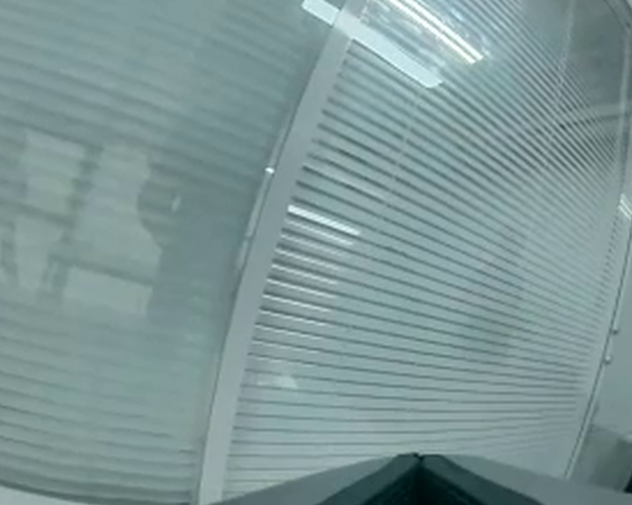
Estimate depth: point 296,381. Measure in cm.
48.7 cm.

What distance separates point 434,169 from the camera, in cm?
54.8 cm.

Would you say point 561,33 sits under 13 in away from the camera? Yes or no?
No.

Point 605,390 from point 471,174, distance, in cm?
90.9 cm.

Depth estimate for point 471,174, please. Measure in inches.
22.6 in.

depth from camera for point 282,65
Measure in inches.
18.0 in.

